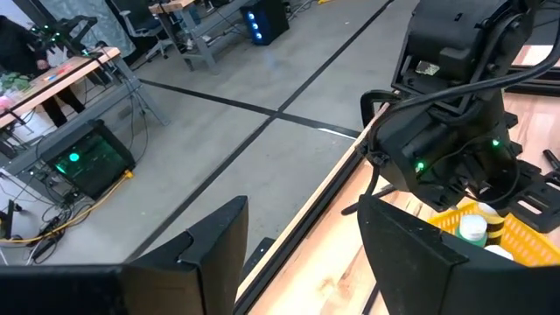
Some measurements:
Operator: Give me the range from the camera to the point at (384, 79). (Unit: centimetres) No need to be exact. Format: JSON
Robot: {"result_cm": 229}
Operator: closer one? the point at (216, 32) / the point at (282, 162)
Format: JSON
Robot: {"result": "point at (282, 162)"}
Operator: Can you tell how far the point at (23, 262) is from the camera? (Unit: centimetres) No need to be exact. Format: JSON
Robot: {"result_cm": 221}
Operator: How far off is the point at (318, 80) from whoever took this picture? (Unit: centimetres) No need to be exact. Format: JSON
Robot: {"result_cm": 263}
Operator: What's the depth to the point at (74, 157)? (Unit: centimetres) No need to be exact. Format: JSON
Robot: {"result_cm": 239}
Operator: Kindly provide the distance between the point at (74, 157) and the point at (318, 80). (Unit: centimetres) No need to be exact. Format: JSON
Robot: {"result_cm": 224}
